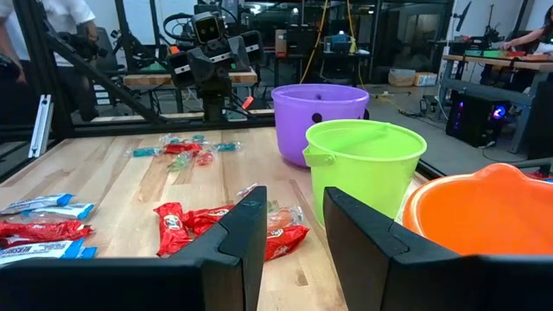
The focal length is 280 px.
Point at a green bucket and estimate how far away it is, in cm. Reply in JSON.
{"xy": [348, 168], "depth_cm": 30.9}
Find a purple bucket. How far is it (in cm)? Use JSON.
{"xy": [309, 104], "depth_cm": 45.0}
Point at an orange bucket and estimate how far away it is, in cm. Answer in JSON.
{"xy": [480, 212], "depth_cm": 21.8}
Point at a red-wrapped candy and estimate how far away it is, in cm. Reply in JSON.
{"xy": [175, 238], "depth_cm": 33.0}
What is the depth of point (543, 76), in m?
2.21
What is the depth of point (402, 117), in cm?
343.7
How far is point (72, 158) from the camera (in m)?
0.57
